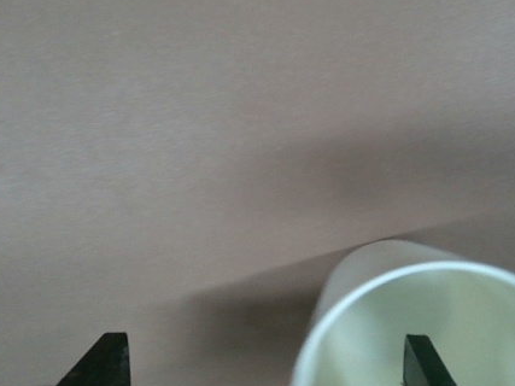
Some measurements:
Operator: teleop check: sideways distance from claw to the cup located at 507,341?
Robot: right 92 mm
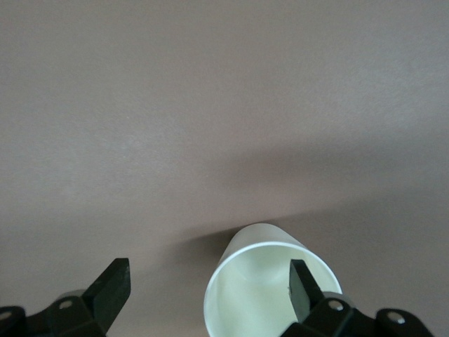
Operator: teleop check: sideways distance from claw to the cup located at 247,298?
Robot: right 26 mm
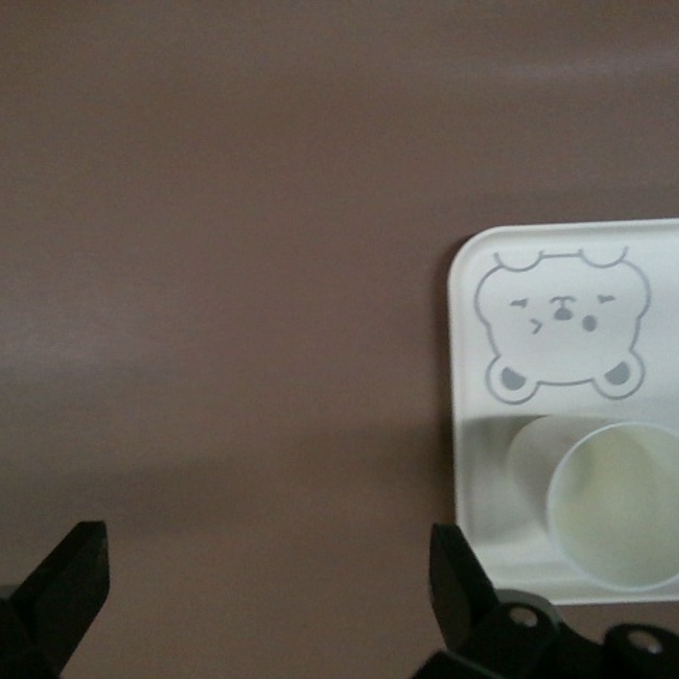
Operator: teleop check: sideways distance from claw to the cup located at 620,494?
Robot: right 193 mm
